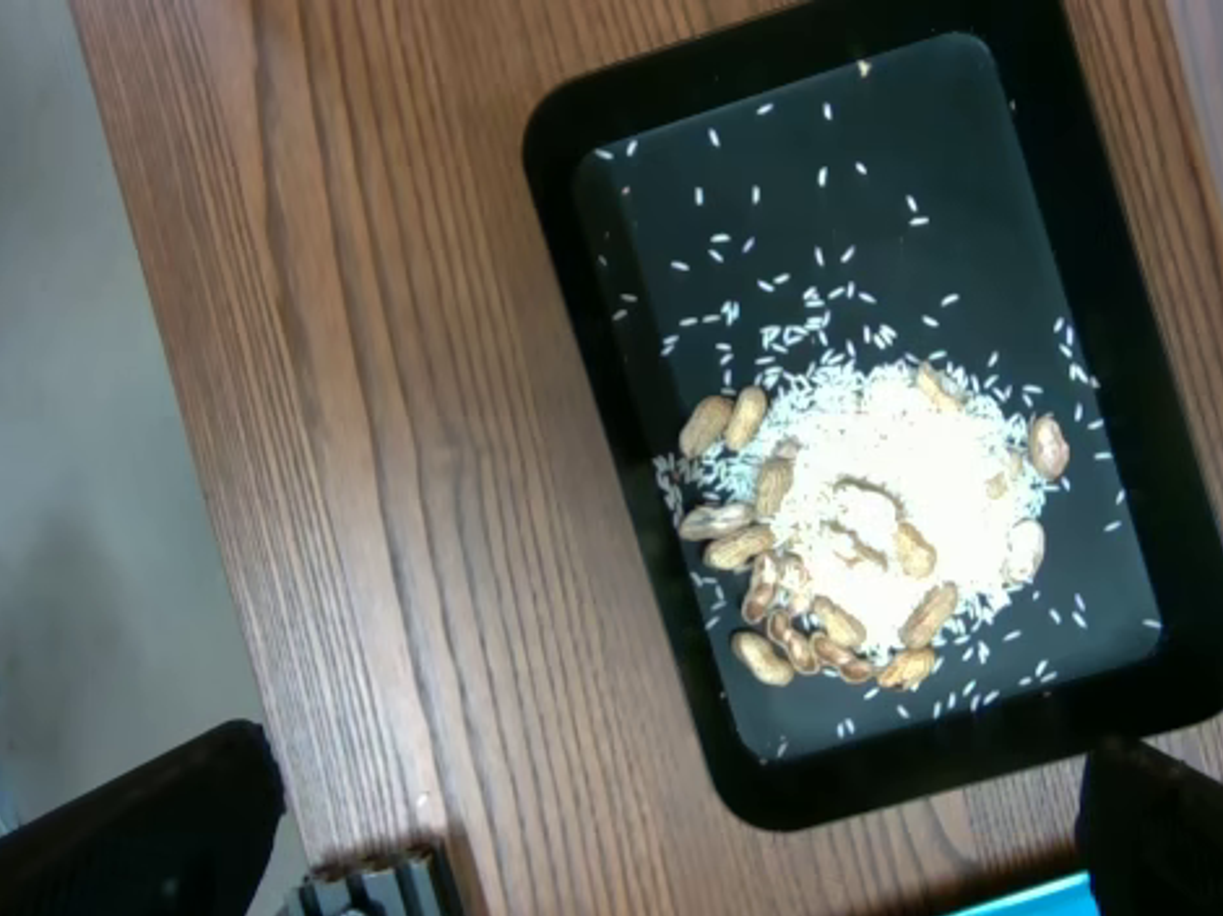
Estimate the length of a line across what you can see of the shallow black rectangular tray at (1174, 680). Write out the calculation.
Real size ≈ 19.4 cm
Opposite edges: (620, 476), (1151, 318)
Size in pixels = sqrt((1151 - 620)^2 + (476 - 318)^2) = 554 px
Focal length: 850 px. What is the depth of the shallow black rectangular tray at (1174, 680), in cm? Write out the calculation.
Distance = focal length * real size / size in pixels = 850 * 19.4 / 554 = 29.8 cm
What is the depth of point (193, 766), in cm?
8.0
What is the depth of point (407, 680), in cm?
34.0
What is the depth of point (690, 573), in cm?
32.9
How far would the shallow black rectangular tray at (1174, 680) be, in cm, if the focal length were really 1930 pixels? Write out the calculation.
Distance = focal length * real size / size in pixels = 1930 * 19.4 / 554 = 67.6 cm
